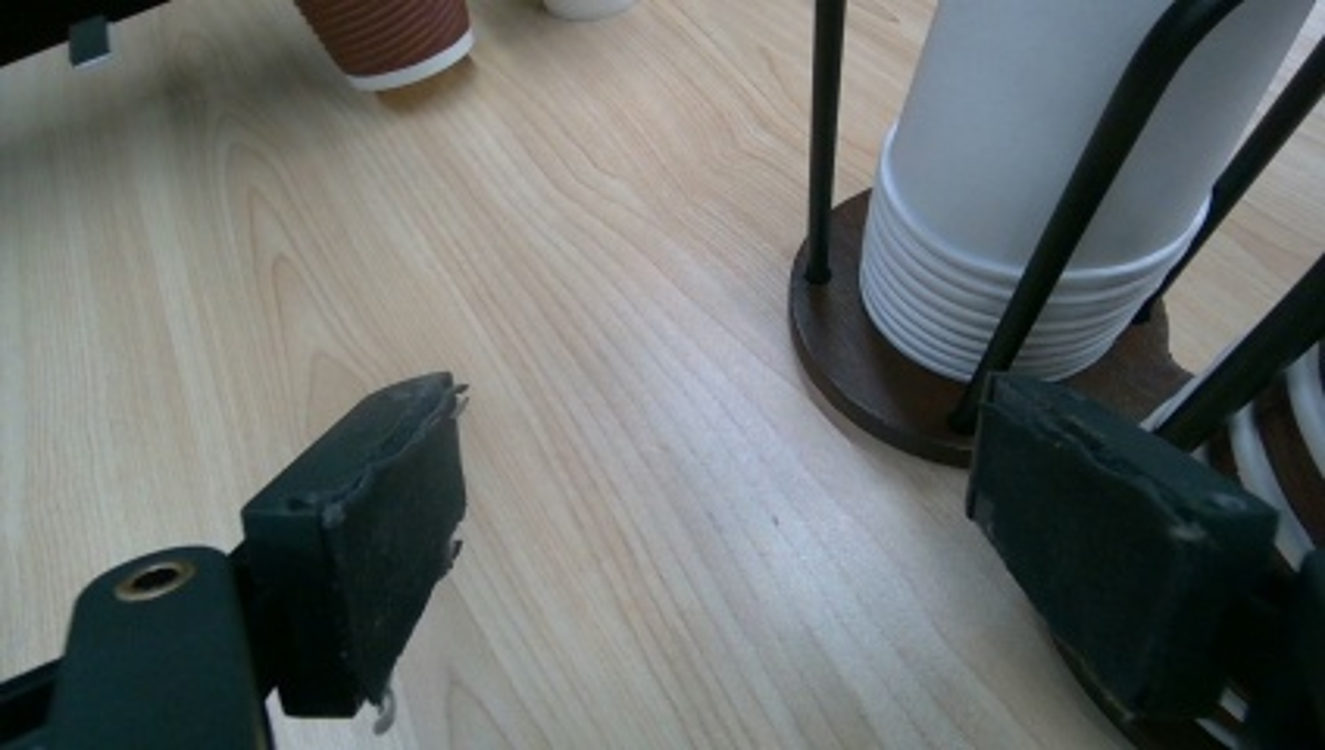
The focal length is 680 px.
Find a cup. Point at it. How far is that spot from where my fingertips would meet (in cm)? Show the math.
Where the fingertips would meet: pixel (713, 427), depth ≈ 11.2 cm
Cup: pixel (392, 39), depth ≈ 27.9 cm
Forward = object depth - fingertip depth = 27.9 - 11.2 = 16.7 cm
Right of the fingertips ≈ -12.0 cm
Down from the fingertips ≈ -14.8 cm
Distance = sqrt(forward^2 + right^2 + down^2) = sqrt(16.7^2 + (-12.0)^2 + (-14.8)^2) = 25.3 cm
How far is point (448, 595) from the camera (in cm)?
18.7
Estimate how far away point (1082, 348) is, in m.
0.172
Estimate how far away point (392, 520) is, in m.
0.073
